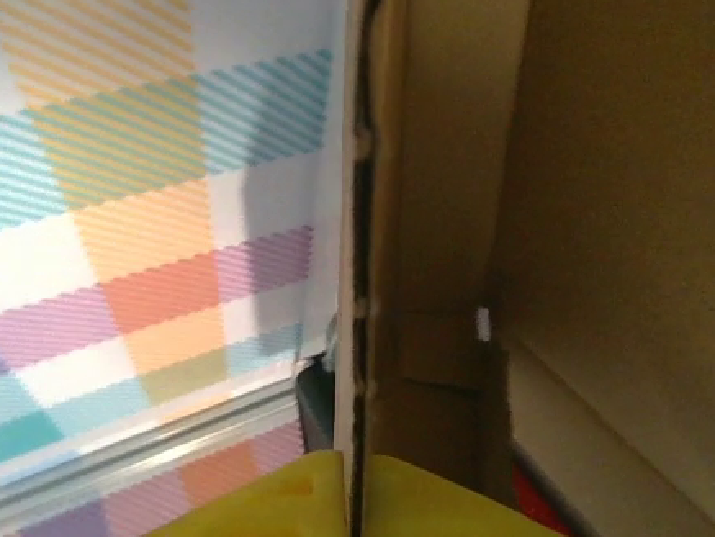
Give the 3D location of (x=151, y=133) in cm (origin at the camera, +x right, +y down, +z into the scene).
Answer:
(-11.9, -7.8, 36.6)

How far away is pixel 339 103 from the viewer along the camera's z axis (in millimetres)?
398

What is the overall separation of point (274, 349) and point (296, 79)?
0.38 metres

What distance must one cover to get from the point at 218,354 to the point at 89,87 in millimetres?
371

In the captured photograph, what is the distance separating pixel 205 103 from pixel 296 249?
19.6 centimetres

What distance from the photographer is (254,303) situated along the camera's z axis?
59.1cm

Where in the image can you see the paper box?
(676, 180)

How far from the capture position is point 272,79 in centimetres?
37.0

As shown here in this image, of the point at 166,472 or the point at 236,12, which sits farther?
the point at 166,472

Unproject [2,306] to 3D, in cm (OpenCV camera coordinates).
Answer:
(-24.7, 2.7, 43.9)

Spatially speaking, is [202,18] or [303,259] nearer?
[202,18]

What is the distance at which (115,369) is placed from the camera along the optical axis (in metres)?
0.58

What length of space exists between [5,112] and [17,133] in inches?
0.60

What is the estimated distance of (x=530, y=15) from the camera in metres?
0.14

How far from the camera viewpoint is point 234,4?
31.8 centimetres

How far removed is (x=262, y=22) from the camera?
0.33m

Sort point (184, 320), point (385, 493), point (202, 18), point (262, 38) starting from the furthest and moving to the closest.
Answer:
point (184, 320) → point (262, 38) → point (202, 18) → point (385, 493)

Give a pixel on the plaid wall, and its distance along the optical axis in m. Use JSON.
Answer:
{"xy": [71, 180], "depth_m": 0.369}

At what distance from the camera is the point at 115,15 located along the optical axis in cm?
29.5
